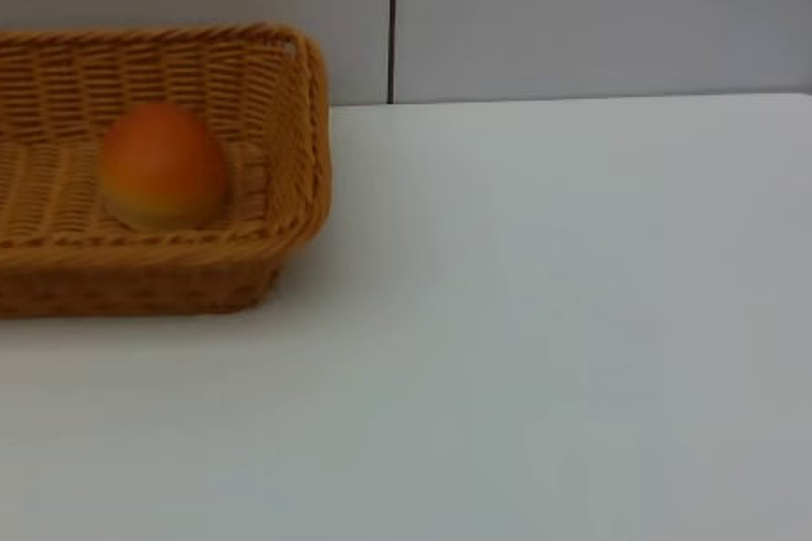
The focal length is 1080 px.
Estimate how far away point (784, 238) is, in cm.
57.0
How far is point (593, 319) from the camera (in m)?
0.53
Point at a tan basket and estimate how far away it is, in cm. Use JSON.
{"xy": [2, 126], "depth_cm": 62.5}
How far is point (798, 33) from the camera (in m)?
0.64
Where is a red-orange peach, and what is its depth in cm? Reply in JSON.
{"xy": [162, 177], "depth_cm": 54.1}
